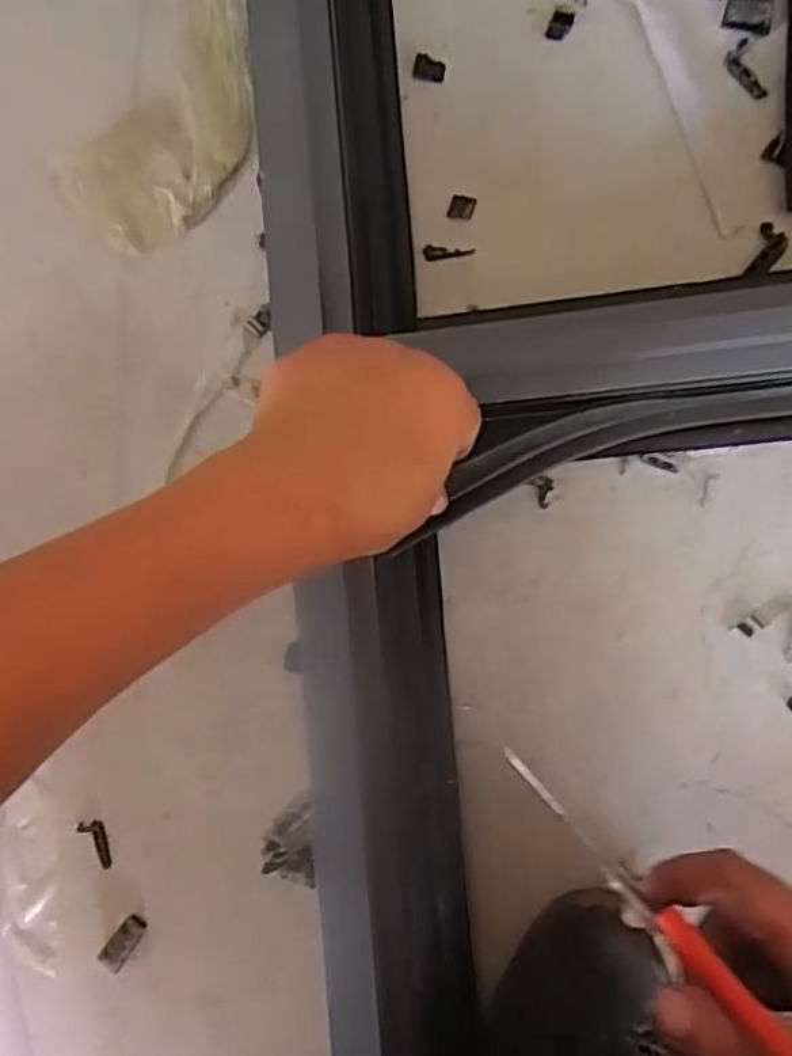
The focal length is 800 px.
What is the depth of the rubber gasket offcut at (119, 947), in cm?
45.8
